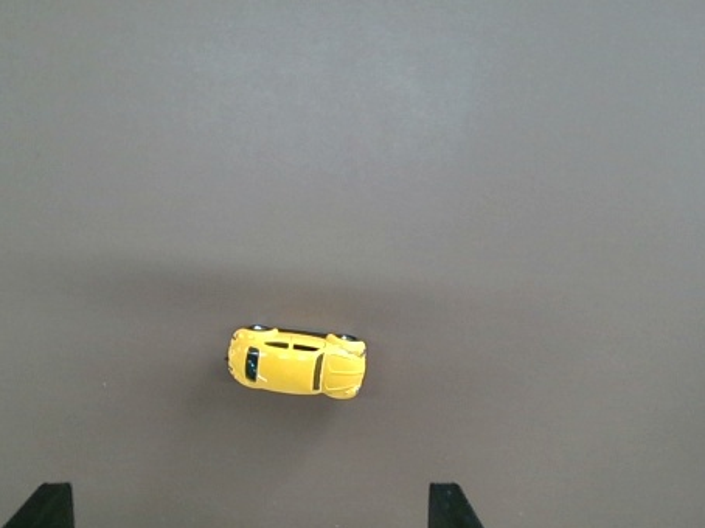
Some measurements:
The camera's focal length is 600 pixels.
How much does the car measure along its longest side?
106 mm.

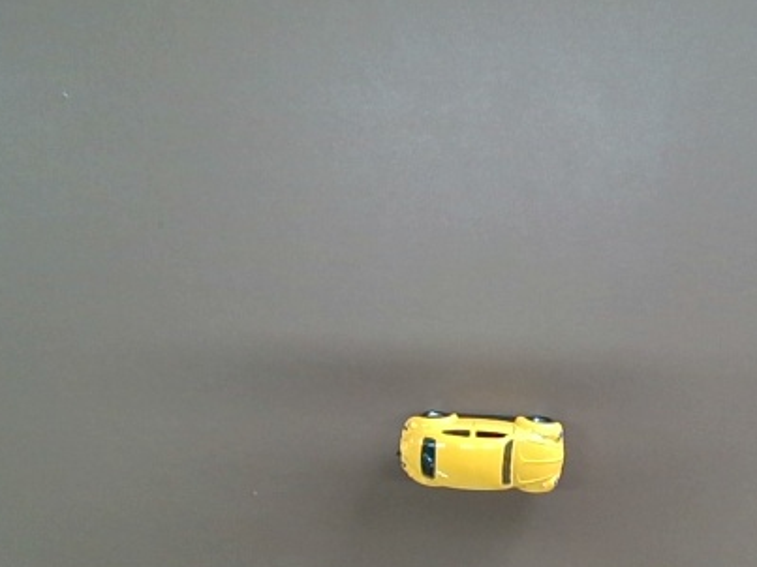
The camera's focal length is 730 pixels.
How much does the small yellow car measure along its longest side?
105 mm.

